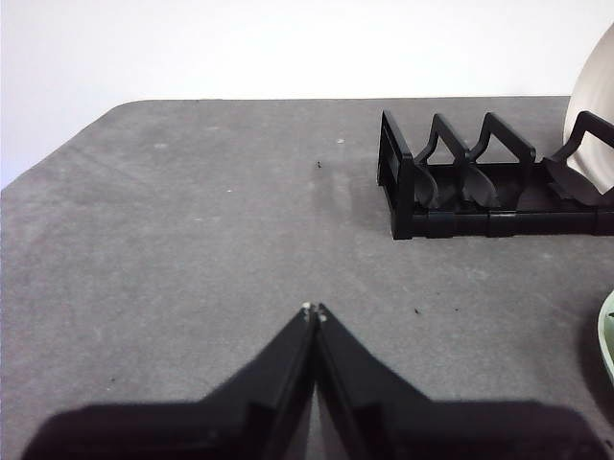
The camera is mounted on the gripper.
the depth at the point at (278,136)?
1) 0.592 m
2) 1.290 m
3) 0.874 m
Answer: 1
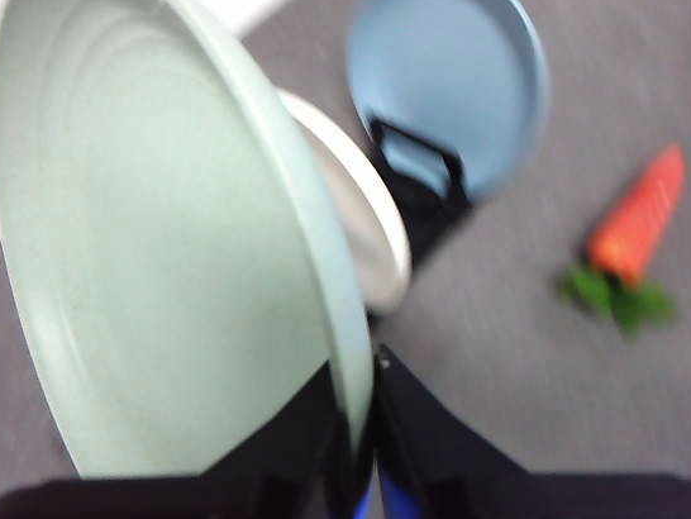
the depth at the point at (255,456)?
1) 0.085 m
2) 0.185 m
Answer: 1
